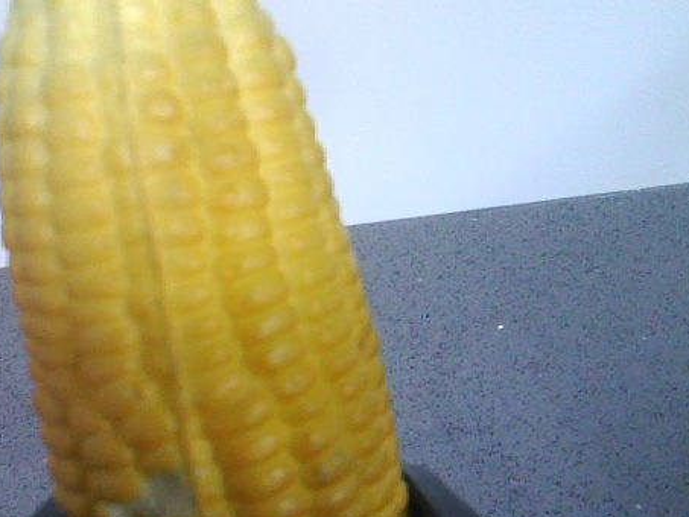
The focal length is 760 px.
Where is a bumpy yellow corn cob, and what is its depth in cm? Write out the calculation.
Position in the image: (212, 399)
Opposite edges: (36, 397), (372, 331)
Span in pixels = √((372 - 36)² + (397 - 331)²) = 342 px
Actual span ≈ 4.3 cm
Distance = focal length × actual span / span in pixels = 760 × 4.3 / 342 = 9.6 cm
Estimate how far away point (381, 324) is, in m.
0.543
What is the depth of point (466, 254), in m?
0.578
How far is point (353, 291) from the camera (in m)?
0.094
